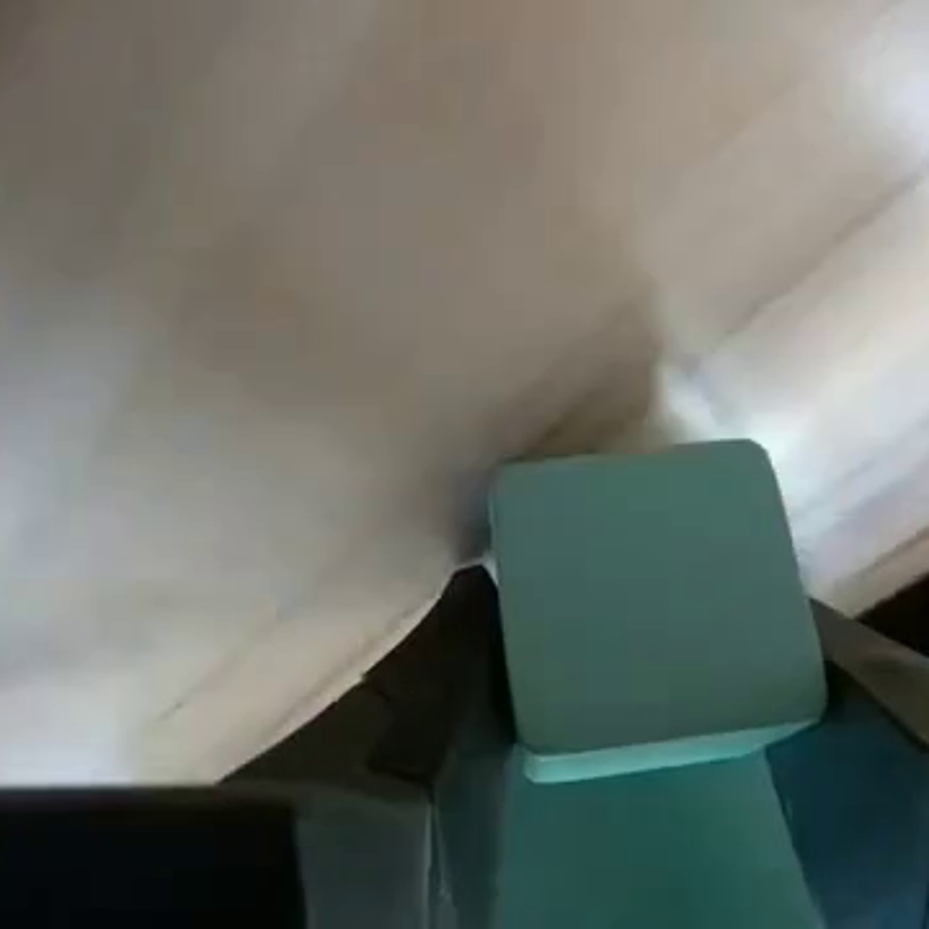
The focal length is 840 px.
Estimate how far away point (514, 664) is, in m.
0.08
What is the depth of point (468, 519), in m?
0.11
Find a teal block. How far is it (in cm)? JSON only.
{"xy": [661, 643], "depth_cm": 8.3}
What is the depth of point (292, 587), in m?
0.10
